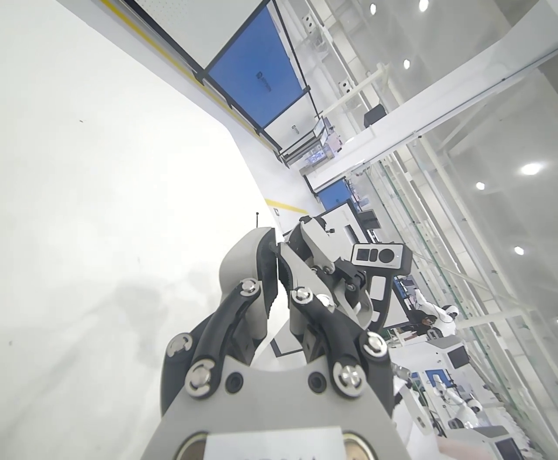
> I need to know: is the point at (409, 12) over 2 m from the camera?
yes
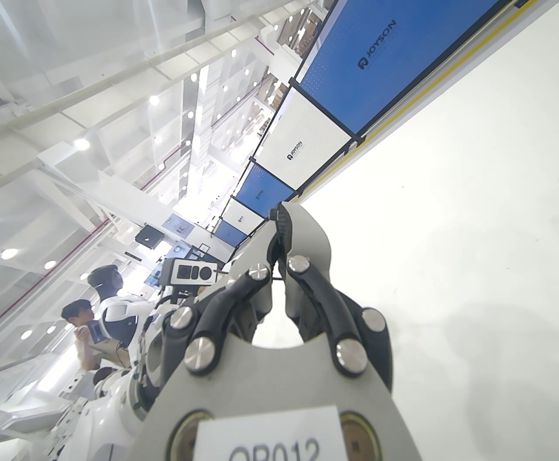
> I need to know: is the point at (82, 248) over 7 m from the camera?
no
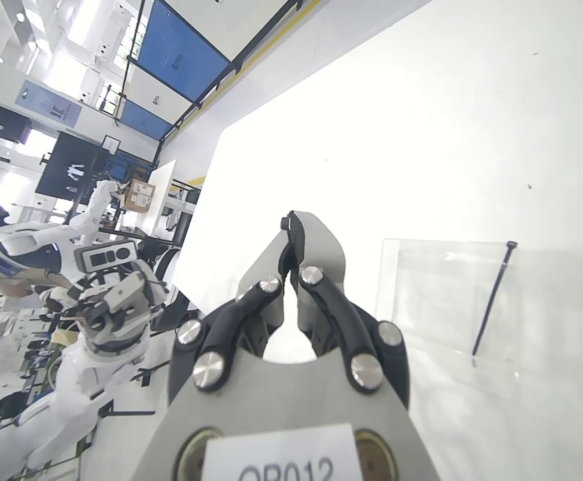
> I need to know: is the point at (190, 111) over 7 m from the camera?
no
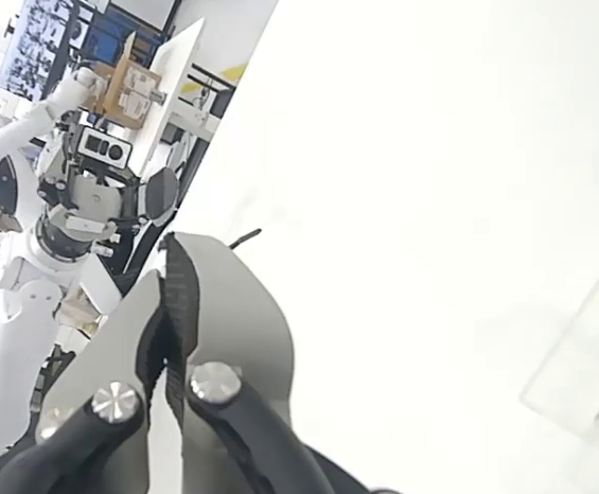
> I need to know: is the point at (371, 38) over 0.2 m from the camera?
yes
